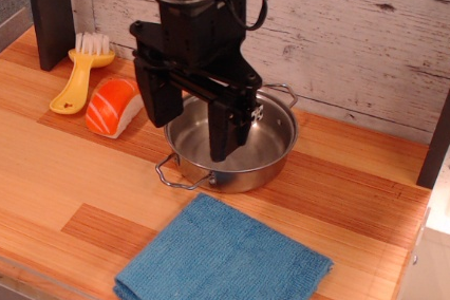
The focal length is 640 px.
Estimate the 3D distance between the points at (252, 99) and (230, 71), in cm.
2.1
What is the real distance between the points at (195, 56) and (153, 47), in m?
0.037
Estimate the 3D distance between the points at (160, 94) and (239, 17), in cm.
7.8
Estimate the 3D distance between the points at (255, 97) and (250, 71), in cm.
1.5
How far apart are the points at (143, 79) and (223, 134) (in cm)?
6.9
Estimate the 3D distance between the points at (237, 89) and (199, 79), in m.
0.031
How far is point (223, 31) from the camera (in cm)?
37.2
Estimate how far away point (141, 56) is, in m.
0.407
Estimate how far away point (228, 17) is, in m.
0.370
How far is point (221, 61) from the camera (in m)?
0.374
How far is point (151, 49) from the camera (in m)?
0.406
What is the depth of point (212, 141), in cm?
39.6
